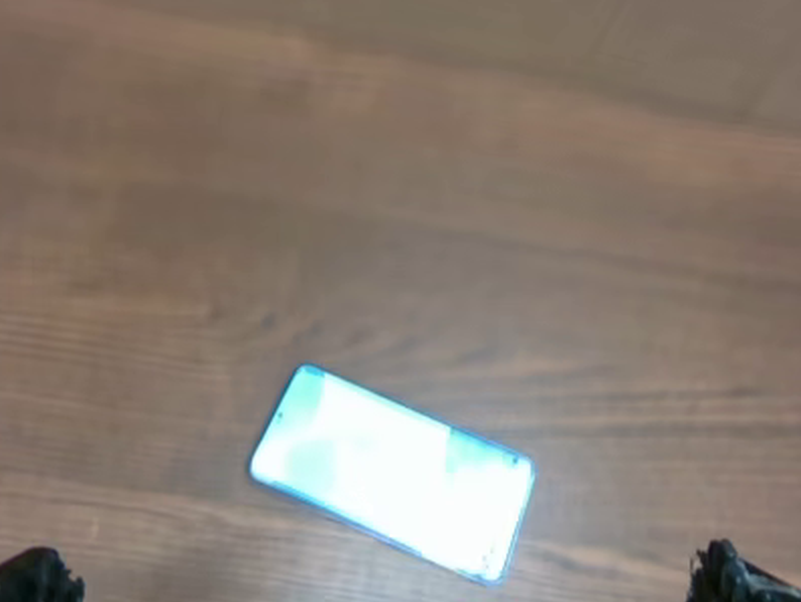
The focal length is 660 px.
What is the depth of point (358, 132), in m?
0.484
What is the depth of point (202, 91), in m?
0.476
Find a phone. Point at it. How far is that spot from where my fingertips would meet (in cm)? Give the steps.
Where the fingertips would meet: at (384, 585), depth ≈ 9.5 cm
Phone: at (422, 483), depth ≈ 37.8 cm
Forward = object depth - fingertip depth = 37.8 - 9.5 = 28.3 cm
Right of the fingertips ≈ 1.9 cm
Down from the fingertips ≈ 4.2 cm
Distance = sqrt(forward^2 + right^2 + down^2) = sqrt(28.3^2 + 1.9^2 + 4.2^2) = 28.7 cm
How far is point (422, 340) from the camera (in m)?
0.425
